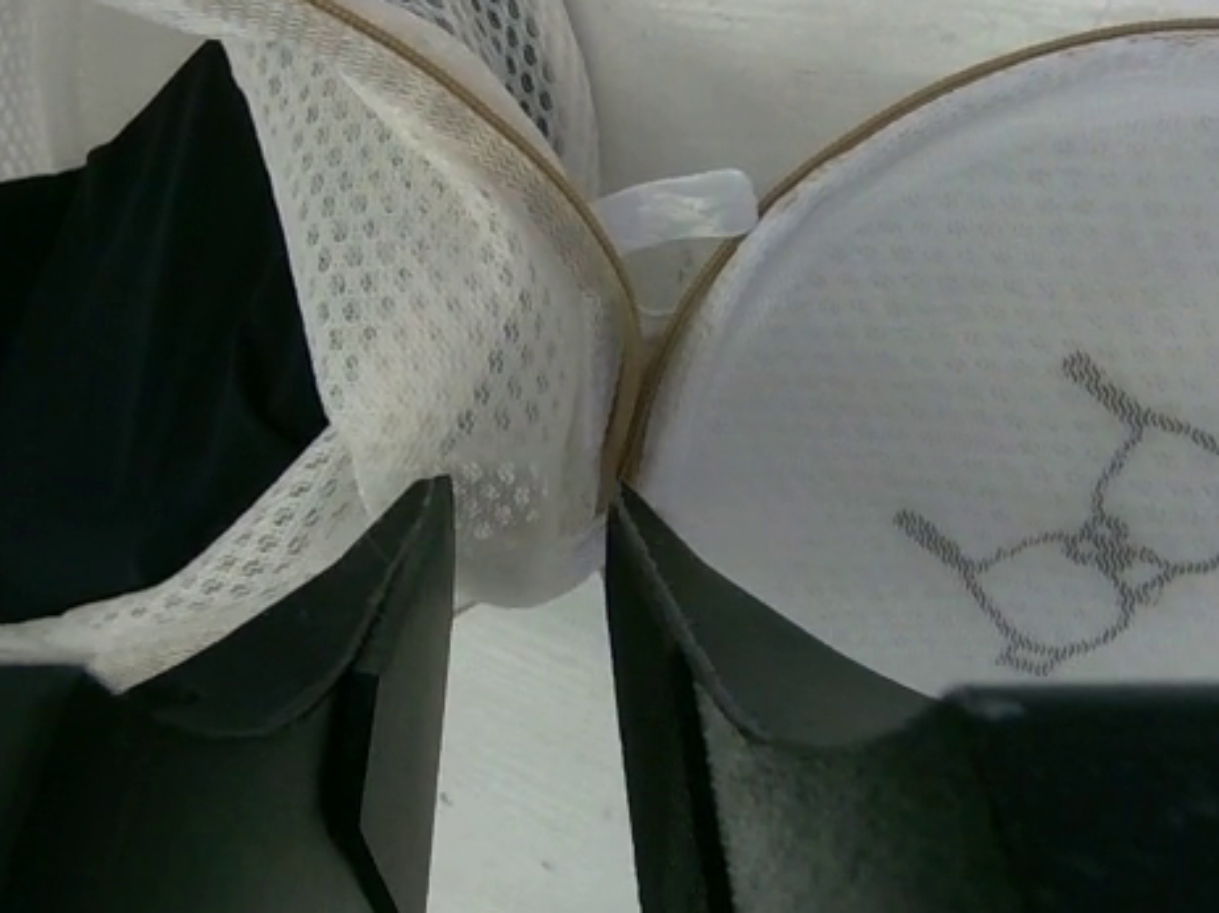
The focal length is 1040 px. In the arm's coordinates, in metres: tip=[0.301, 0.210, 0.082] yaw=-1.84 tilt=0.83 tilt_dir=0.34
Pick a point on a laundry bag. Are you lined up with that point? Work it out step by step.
Laundry bag: at (435, 303)
Where the gripper would land if it went straight down: (522, 469)
Gap right in the picture: about -0.011 m
Gap up in the picture: about 0.024 m
Picture right, in the arm's axes = (cos(yaw), sin(yaw)) = (cos(-1.84), sin(-1.84)) = (-0.266, -0.964)
Picture up, in the arm's axes = (-sin(yaw), cos(yaw)) = (0.964, -0.266)
Move = gap right * picture right + gap up * picture up = -0.011 * (-0.266, -0.964) + 0.024 * (0.964, -0.266) = (0.026, 0.004) m
New position = tip + move = (0.301, 0.210) + (0.026, 0.004) = (0.327, 0.214) m
Length of the move = sqrt(0.026^2 + 0.004^2) = 0.026 m
Lined up (within 0.02 m)? 0.026 >= 0.02, so no
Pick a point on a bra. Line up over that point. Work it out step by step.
Bra: at (88, 382)
Where the gripper would land if it went straight down: (522, 469)
Gap right in the picture: about -0.097 m
Gap up in the picture: about -0.001 m
Picture right, in the arm's axes = (cos(yaw), sin(yaw)) = (cos(-1.84), sin(-1.84)) = (-0.266, -0.964)
Picture up, in the arm's axes = (-sin(yaw), cos(yaw)) = (0.964, -0.266)
Move = gap right * picture right + gap up * picture up = -0.097 * (-0.266, -0.964) + (-0.001) * (0.964, -0.266) = (0.025, 0.094) m
New position = tip + move = (0.301, 0.210) + (0.025, 0.094) = (0.326, 0.304) m
Length of the move = sqrt(0.025^2 + 0.094^2) = 0.097 m
Lined up to begin with (within 0.02 m)? 0.097 >= 0.02, so no
